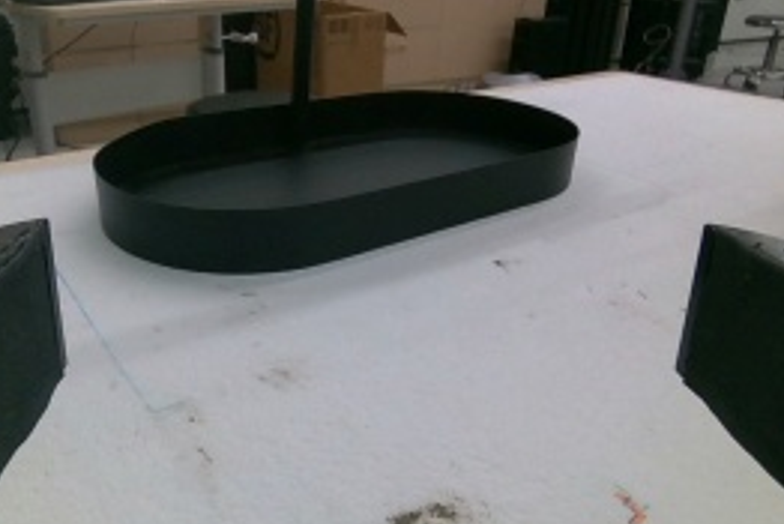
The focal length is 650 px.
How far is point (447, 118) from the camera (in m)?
0.48
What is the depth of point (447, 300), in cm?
25.8
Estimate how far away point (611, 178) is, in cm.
39.6
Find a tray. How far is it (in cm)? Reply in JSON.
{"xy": [270, 190], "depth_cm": 36.5}
